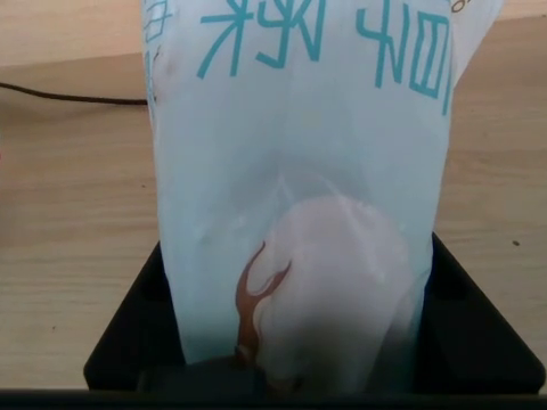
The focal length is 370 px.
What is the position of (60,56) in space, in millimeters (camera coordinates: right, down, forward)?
(-246, -172, 426)

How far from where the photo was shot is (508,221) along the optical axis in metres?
0.221

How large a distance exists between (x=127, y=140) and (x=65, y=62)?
0.663 feet

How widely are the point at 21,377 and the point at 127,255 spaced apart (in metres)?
0.077

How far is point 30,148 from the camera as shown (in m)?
0.304

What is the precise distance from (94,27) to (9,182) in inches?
8.81

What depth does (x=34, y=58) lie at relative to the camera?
0.427 metres

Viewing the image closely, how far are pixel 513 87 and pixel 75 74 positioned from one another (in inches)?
16.69

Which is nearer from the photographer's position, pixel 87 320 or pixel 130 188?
pixel 87 320

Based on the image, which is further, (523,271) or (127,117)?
(127,117)

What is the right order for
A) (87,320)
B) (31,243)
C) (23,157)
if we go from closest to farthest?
(87,320) → (31,243) → (23,157)

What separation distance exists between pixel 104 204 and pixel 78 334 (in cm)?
9.4

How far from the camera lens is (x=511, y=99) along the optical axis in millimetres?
308

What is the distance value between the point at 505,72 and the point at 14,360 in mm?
419

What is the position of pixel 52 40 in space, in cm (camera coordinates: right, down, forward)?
(-24.9, -18.6, 41.5)

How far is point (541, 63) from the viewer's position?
34.3cm

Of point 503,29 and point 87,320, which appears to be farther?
point 503,29

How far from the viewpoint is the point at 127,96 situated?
14.00 inches

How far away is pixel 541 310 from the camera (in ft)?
0.598

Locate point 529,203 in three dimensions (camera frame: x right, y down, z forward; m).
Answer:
(0.156, -0.001, 0.230)

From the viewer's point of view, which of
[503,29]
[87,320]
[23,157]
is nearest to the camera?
[87,320]

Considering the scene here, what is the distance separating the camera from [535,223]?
0.717 ft

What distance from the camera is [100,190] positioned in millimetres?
262
